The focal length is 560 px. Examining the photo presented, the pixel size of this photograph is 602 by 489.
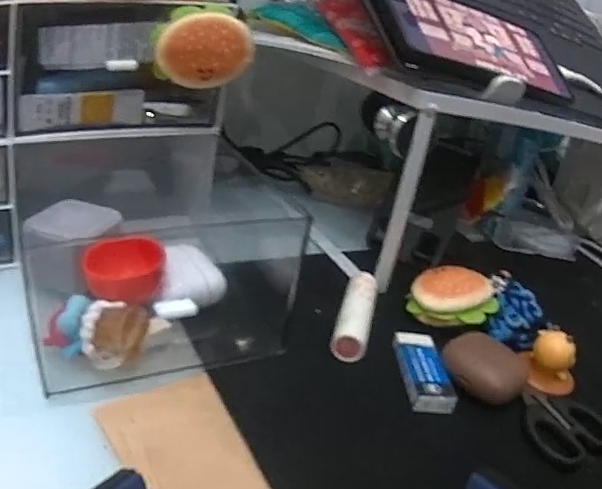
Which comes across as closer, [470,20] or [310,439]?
[310,439]

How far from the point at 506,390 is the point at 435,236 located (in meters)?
0.177

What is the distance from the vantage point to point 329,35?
407mm

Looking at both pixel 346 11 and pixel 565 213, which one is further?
pixel 565 213

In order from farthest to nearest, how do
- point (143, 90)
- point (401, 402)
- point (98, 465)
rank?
point (143, 90)
point (401, 402)
point (98, 465)

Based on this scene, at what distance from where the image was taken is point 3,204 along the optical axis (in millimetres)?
338

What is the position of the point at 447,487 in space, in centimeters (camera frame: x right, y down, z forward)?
(7.1, 11.4, 23.8)

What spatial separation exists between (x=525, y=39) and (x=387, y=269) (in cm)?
21.8

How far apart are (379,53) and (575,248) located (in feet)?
1.103

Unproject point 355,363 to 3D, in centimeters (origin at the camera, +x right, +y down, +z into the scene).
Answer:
(3.2, 6.9, 31.5)

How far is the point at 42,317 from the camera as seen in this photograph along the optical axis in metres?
0.229

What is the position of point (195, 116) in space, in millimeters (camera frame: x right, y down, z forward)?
(-73, -91, 376)

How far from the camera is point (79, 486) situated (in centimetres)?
21.0

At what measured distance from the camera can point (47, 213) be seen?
332 mm

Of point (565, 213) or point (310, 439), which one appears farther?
point (565, 213)

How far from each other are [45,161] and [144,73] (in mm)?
88

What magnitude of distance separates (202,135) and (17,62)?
0.459 feet

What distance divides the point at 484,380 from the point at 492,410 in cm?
2.1

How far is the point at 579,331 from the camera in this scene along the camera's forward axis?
0.401 meters

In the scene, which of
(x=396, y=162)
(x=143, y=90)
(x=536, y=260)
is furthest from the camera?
(x=396, y=162)

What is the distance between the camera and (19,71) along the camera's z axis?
307mm

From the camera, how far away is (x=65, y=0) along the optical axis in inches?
11.71

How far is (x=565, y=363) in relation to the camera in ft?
1.024
